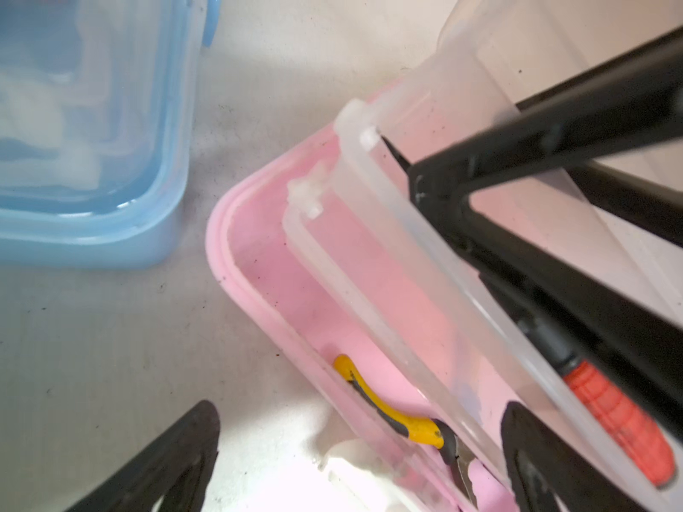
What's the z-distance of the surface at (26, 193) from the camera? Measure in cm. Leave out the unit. 8.1
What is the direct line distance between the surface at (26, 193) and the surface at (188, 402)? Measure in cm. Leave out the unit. 10.2
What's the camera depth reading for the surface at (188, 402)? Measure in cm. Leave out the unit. 14.2
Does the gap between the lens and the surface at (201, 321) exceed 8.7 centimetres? yes
